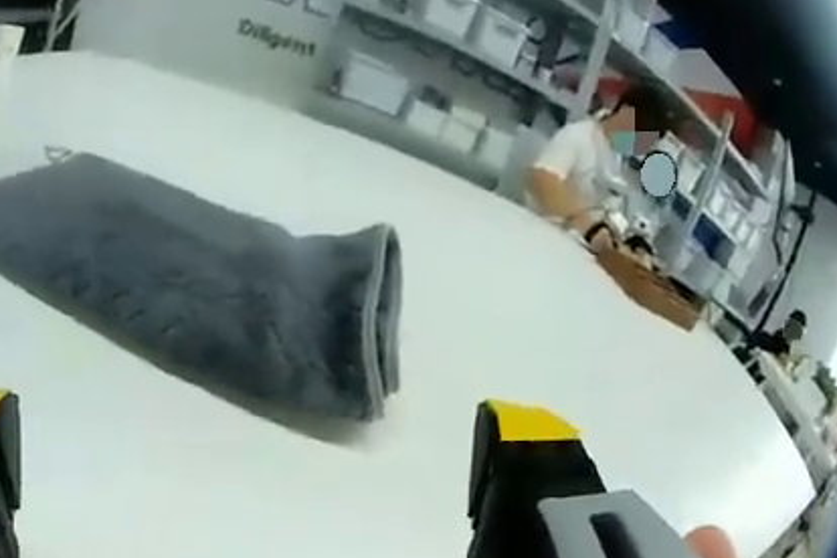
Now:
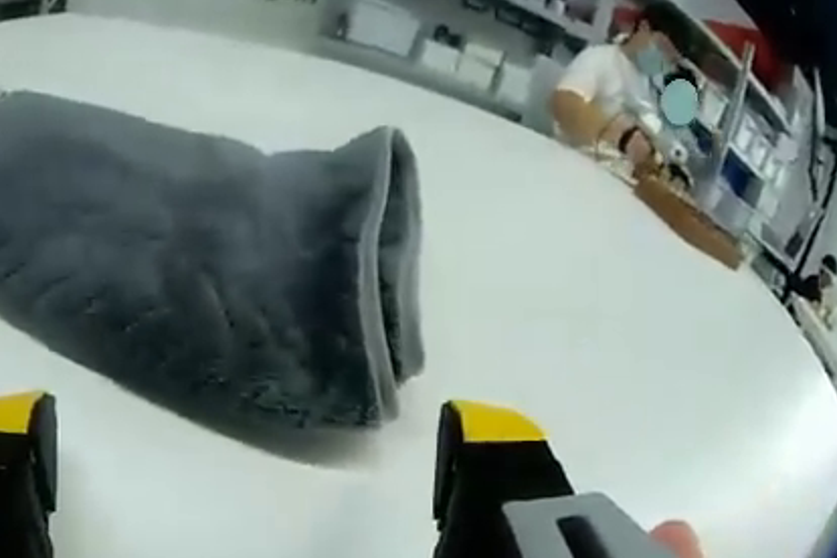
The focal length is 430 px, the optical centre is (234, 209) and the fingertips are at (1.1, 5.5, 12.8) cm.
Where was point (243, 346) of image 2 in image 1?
[293, 372]
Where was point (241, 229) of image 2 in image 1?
[283, 295]
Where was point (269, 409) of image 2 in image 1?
[308, 409]
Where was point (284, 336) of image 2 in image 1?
[314, 365]
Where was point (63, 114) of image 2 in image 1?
[130, 183]
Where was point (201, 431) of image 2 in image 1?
[254, 419]
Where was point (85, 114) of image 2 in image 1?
[149, 186]
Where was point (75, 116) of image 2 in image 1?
[141, 187]
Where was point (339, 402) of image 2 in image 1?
[349, 405]
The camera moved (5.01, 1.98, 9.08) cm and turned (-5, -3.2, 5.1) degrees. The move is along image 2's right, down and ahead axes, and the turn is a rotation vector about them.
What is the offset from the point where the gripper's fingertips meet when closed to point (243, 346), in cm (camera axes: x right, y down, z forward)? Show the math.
In image 1: (293, 372)
Lens distortion: small
Corrected for the turn = (293, 372) rotated by (5, 3.2, -5.1) degrees = (328, 325)
Disparity in x = 328 - 243 = 85 px
Pixels from centre = 328 - 234 = 94 px
Depth = (focal length * move right - pixels from centre * move ahead) / disparity = (430 * 5.01 - 94 * 9.08) / 85 = (2154.3 - 853.52) / 85 = 1300.78 / 85 = 15.3 cm
Right of the camera ~ 0.3 cm
Down from the camera ~ 5.1 cm
From the fingertips = (right, down, depth) - fingertips = (0.3, 5.1, 15.3) - (1.1, 5.5, 12.8) = (-0.8, -0.4, 2.5) cm
Between the fingers? no
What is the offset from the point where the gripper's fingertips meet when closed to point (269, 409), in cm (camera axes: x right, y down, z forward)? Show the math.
In image 1: (308, 409)
Lens distortion: too large to triangulate
Depth ~ 13.3 cm
Right of the camera ~ 1.2 cm
Down from the camera ~ 6.7 cm
From the fingertips = (right, down, depth) - fingertips = (1.2, 6.7, 13.3) - (1.1, 5.5, 12.8) = (0.1, 1.2, 0.5) cm
Between the fingers? maybe
